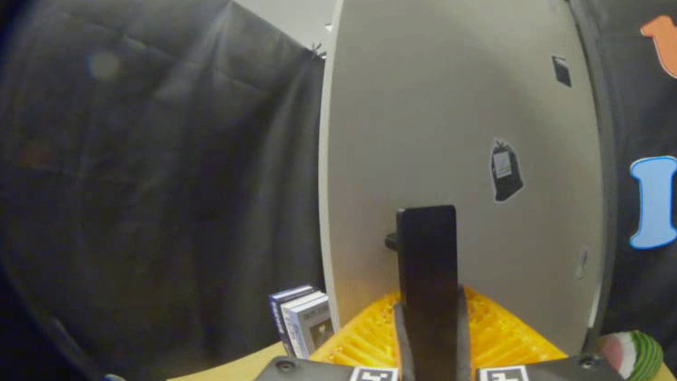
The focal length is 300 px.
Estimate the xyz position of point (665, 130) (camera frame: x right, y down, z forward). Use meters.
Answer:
(0.841, -0.172, 0.412)

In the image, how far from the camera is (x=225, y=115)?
859mm

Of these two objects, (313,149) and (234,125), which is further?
(313,149)

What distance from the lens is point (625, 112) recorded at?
49.7 centimetres

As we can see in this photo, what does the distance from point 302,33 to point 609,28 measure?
3.621 ft

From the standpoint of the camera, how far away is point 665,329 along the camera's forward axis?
0.396 meters

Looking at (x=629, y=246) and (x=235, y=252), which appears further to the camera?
(x=235, y=252)

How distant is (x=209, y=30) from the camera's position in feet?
2.442

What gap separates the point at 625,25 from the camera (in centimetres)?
43.1

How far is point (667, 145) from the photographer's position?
0.415 m

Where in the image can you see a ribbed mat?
(507,337)

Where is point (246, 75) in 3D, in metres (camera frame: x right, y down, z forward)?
(-0.332, -0.408, 0.889)

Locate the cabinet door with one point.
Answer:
(453, 128)

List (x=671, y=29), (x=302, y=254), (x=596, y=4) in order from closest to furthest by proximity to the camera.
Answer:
(x=671, y=29) → (x=596, y=4) → (x=302, y=254)

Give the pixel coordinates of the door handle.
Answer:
[427,283]

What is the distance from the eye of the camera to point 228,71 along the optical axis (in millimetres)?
837

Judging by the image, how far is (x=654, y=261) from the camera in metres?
0.458

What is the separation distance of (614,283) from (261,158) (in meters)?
1.196

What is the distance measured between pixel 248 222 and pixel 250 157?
0.234m

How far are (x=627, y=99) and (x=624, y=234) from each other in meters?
0.454
